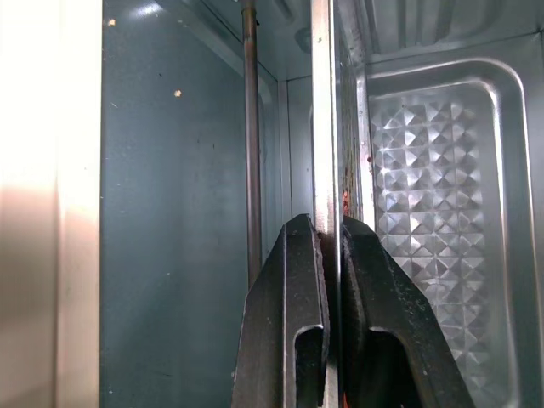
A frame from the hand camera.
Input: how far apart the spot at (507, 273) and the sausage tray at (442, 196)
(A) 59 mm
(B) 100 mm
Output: A
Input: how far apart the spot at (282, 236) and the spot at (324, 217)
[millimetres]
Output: 11 mm
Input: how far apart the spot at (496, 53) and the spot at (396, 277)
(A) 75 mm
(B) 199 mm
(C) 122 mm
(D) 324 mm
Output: B
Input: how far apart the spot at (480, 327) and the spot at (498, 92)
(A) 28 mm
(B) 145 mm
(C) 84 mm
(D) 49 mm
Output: B
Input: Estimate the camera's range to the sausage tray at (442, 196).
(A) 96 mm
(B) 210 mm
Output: B
